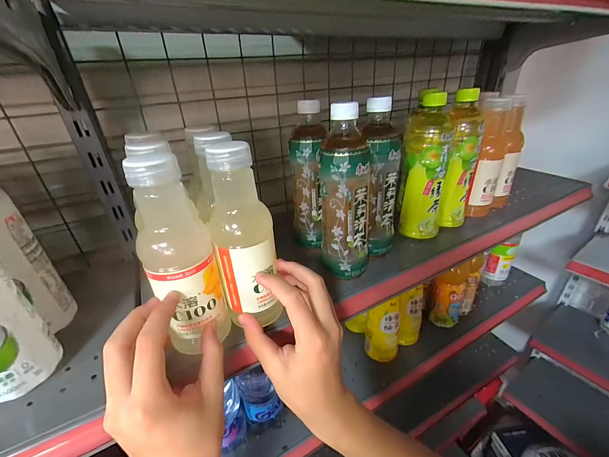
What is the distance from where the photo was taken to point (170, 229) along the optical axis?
247 mm

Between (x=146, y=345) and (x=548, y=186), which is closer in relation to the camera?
(x=146, y=345)

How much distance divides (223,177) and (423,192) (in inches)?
12.12

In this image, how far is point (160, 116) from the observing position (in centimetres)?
50.5

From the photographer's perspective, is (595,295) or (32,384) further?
(595,295)

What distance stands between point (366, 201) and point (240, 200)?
0.153 m

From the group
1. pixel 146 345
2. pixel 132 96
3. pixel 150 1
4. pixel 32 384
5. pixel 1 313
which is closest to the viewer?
pixel 146 345

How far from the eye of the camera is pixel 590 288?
0.967 metres

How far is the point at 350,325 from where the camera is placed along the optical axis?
0.648m

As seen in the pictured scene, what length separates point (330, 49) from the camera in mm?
511

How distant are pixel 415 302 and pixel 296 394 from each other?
1.213 ft

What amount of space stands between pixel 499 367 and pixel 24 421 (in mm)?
1227

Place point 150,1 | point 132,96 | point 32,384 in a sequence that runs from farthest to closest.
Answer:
point 132,96
point 150,1
point 32,384

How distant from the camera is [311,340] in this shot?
255mm

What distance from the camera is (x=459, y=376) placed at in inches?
43.27

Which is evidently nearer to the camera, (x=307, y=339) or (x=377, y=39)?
(x=307, y=339)

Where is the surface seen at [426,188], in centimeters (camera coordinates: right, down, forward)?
(18.5, -6.0, 42.5)

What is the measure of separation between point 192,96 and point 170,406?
486mm

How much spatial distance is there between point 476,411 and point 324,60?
1.407 metres

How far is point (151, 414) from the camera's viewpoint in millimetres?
196

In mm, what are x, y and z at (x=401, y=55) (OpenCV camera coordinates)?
(200, -356, 577)

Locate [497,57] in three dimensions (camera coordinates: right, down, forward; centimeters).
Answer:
(48.5, -43.1, 70.5)

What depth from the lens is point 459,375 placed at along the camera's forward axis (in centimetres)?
109.9
